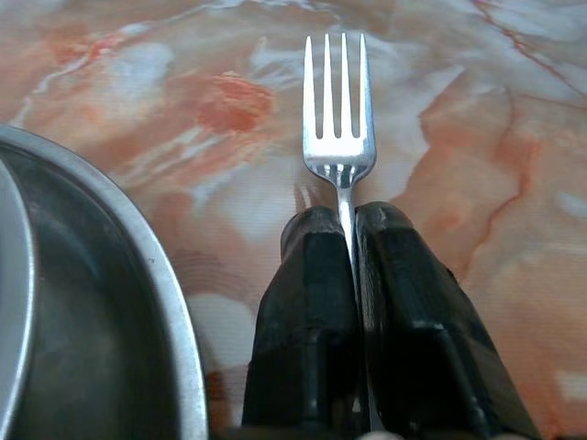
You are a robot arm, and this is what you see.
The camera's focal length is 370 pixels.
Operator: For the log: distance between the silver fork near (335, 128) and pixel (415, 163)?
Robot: around 1.4 inches
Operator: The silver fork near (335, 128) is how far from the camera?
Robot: around 5.4 inches
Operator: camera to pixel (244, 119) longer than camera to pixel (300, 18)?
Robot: no
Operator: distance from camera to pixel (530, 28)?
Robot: around 8.9 inches
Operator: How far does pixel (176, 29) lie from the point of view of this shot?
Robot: around 7.8 inches
